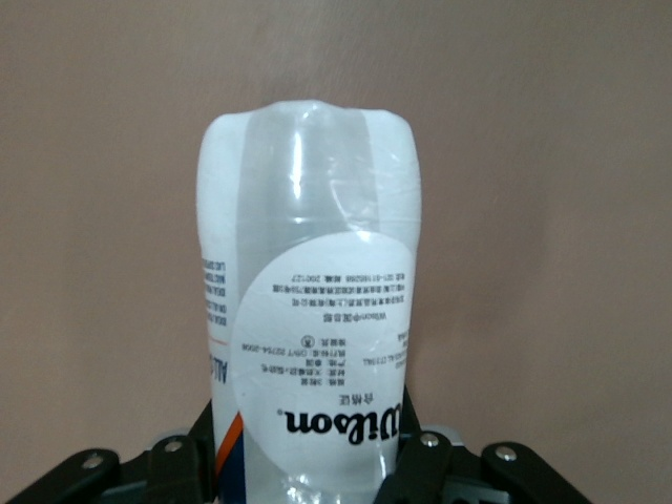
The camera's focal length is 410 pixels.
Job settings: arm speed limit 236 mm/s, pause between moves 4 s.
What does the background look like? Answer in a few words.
A plain brownish surface
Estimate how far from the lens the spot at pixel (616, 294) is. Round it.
18 cm
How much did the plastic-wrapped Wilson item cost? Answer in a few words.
Can't tell from the photo
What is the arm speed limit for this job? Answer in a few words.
236 mm/s
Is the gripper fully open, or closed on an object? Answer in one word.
Closed
